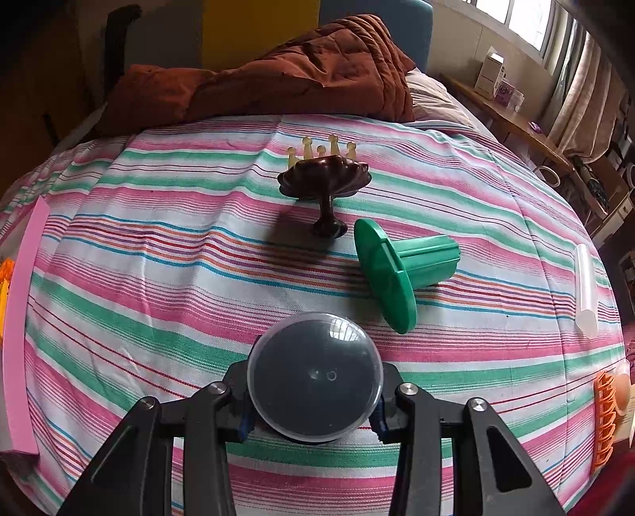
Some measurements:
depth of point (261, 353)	7.6 centimeters
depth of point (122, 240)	15.3 centimeters
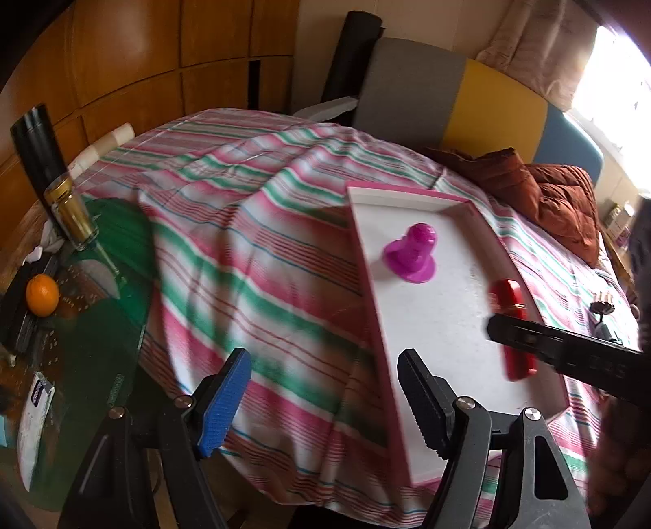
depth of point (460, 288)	22.9 centimeters
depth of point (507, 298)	13.6 centimeters
